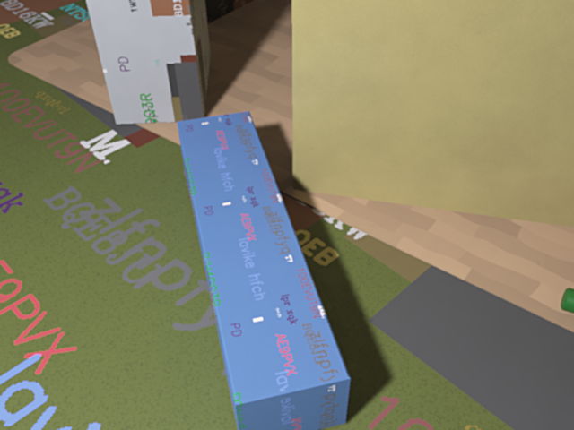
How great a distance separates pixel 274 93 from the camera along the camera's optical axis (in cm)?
43.7

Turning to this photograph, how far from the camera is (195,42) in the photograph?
381 millimetres

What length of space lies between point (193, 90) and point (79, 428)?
0.227 meters

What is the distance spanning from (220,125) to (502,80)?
0.155 metres

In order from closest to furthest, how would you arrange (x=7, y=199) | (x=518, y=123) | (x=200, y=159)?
(x=518, y=123) < (x=200, y=159) < (x=7, y=199)

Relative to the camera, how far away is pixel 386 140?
1.045ft

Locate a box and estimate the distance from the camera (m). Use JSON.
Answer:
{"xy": [260, 284], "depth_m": 0.256}

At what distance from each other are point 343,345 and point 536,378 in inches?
3.36

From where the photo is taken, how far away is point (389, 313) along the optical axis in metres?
0.289

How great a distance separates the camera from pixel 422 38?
27.6 centimetres

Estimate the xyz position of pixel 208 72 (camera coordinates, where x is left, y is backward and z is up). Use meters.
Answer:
(0.060, -0.458, 0.110)

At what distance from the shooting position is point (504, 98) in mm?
287

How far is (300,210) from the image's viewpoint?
0.345m

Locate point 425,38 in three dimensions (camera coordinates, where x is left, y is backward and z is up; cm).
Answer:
(-6.4, -27.6, 8.2)

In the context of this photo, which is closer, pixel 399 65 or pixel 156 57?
pixel 399 65

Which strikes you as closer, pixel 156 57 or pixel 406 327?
pixel 406 327

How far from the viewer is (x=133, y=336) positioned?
11.06 inches

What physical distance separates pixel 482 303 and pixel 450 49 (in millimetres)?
123
